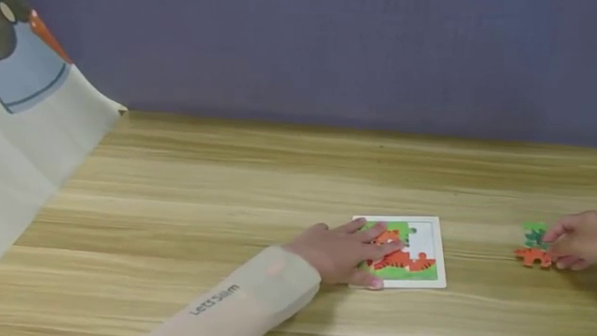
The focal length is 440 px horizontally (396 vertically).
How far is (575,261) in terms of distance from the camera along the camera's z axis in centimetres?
43.4

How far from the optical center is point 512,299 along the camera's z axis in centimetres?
42.9

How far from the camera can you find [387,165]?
602mm

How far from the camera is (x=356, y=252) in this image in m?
0.449

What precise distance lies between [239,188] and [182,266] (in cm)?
13.4

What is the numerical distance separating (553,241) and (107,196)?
54.8 cm

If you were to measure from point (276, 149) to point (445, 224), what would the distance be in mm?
266

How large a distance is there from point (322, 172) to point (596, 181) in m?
0.385

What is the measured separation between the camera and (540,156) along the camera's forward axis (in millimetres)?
586

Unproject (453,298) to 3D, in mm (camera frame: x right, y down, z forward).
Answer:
(164, 156, 440)

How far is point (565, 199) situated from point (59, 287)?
1.983 feet

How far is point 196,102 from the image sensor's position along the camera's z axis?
689mm

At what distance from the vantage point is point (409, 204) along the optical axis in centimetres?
54.8

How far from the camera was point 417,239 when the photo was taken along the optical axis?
507mm

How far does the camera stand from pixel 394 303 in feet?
1.461

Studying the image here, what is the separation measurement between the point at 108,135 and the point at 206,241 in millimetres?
278

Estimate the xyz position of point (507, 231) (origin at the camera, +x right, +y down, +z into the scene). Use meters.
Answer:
(0.257, 0.087, 0.501)

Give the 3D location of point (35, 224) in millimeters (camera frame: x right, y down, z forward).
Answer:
(-304, 77, 595)
